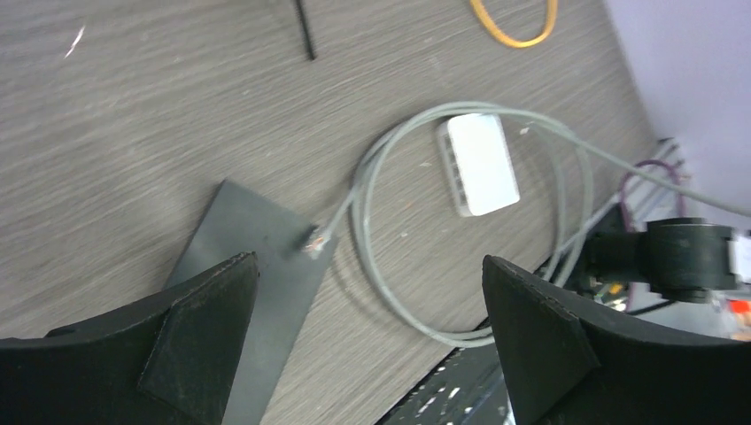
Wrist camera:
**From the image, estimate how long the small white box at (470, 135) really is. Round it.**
10 cm

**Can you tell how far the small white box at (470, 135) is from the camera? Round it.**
39 cm

